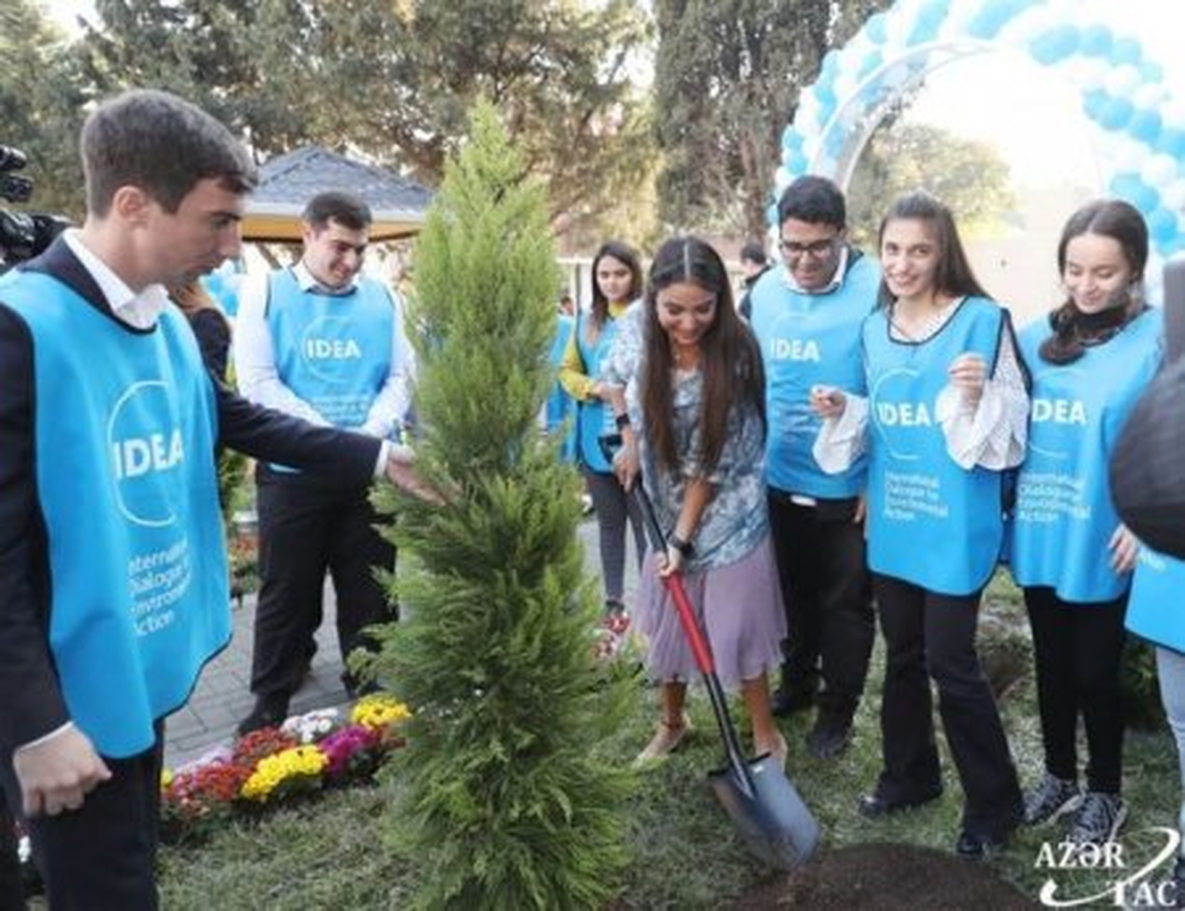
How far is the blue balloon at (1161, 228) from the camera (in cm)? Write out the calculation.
Edges: (1162, 206), (1163, 250)
Real size: about 22.4 cm
Apparent size = sqrt((1163 - 1162)^2 + (250 - 206)^2) = 44 px
Focal length: about 970 px
Depth = focal length * real size / apparent size = 970 * 22.4 / 44 = 493.8 cm
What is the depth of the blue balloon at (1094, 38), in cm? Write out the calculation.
Edges: (1079, 40), (1113, 40)
Real size: about 18.6 cm
Apparent size = 1113 - 1079 = 34 px
Depth = focal length * real size / apparent size = 970 * 18.6 / 34 = 530.6 cm
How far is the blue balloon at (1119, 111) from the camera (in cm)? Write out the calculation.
Edges: (1122, 97), (1113, 130)
Real size: about 17.9 cm
Apparent size = sqrt((1122 - 1113)^2 + (130 - 97)^2) = 34 px
Depth = focal length * real size / apparent size = 970 * 17.9 / 34 = 510.7 cm
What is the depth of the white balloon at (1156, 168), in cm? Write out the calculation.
Edges: (1138, 169), (1179, 169)
Real size: about 20.8 cm
Apparent size = 1179 - 1138 = 41 px
Depth = focal length * real size / apparent size = 970 * 20.8 / 41 = 492.1 cm
